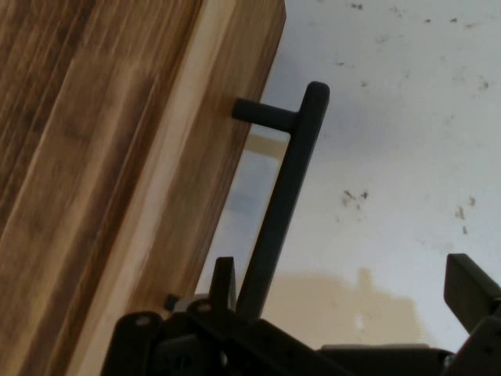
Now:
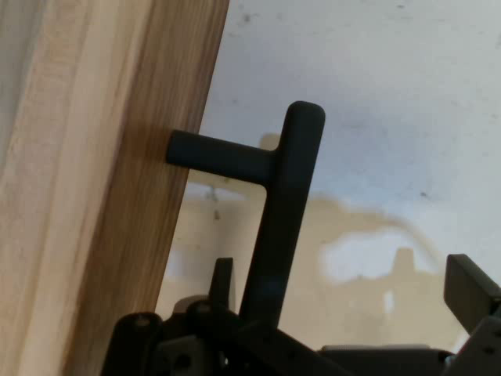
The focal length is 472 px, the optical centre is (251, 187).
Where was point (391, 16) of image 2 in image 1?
out of view
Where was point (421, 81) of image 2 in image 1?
out of view
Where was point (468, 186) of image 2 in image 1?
out of view
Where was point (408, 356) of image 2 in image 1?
on the gripper
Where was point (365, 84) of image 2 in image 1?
out of view
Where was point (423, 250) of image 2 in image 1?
out of view
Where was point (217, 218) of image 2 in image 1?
[465, 229]
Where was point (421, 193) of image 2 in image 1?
out of view
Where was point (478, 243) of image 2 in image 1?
out of view
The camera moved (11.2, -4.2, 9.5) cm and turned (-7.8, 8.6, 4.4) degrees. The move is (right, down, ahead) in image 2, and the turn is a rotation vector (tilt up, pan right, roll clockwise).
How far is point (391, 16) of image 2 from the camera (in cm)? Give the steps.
In image 1: out of view, so can't triangulate
Depth: about 24.9 cm
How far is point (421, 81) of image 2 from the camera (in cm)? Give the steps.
In image 1: out of view, so can't triangulate
Depth: about 24.6 cm
